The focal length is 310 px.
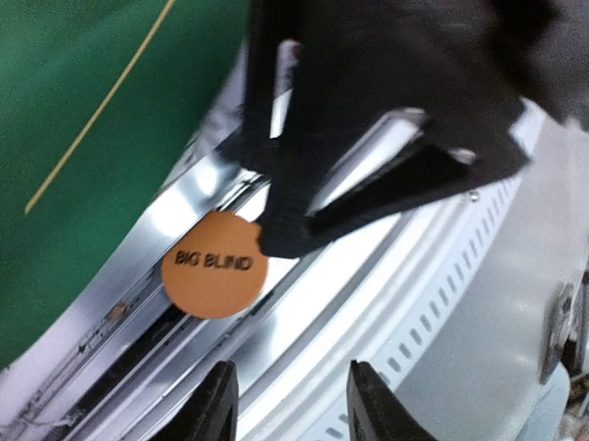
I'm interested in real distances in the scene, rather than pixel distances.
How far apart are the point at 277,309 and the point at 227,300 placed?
0.080ft

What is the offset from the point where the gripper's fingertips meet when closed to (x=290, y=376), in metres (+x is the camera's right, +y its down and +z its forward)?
(-0.001, 0.026, 0.045)

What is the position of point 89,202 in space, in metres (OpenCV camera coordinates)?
(-0.072, -0.005, 0.096)

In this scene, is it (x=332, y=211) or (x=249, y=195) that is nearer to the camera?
(x=332, y=211)

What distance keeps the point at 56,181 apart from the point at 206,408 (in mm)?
91

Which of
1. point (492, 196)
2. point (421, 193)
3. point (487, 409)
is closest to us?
point (421, 193)

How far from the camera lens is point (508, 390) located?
10.78 inches

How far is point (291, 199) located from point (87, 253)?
0.259 ft

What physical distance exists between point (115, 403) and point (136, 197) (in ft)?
0.30

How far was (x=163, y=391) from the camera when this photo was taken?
0.371ft

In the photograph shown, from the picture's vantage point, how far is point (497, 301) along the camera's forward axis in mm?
224

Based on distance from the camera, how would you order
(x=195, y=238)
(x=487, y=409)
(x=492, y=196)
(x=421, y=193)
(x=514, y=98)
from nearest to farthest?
(x=514, y=98) < (x=421, y=193) < (x=195, y=238) < (x=492, y=196) < (x=487, y=409)

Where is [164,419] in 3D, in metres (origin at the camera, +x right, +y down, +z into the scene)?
(-0.057, 0.091, 0.112)

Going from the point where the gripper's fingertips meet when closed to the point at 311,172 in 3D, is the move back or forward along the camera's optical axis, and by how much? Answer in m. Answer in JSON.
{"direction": "back", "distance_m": 0.030}

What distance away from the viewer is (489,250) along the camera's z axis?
0.21 metres

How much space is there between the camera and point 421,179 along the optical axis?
3.06 inches

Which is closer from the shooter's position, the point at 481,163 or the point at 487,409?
the point at 481,163

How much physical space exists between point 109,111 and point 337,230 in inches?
3.57

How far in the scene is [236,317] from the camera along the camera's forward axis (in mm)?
127

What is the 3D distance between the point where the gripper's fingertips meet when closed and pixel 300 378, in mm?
55

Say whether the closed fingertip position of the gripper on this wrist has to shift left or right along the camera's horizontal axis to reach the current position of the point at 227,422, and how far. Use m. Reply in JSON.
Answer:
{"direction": "left", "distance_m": 0.020}

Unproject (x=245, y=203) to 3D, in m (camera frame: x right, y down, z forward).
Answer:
(-0.022, -0.006, 0.144)

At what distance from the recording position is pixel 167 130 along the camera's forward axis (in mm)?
108

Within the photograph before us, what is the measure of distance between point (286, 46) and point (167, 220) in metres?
0.09

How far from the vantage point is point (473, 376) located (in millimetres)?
220

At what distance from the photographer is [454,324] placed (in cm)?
19.4

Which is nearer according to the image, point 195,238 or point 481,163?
point 481,163
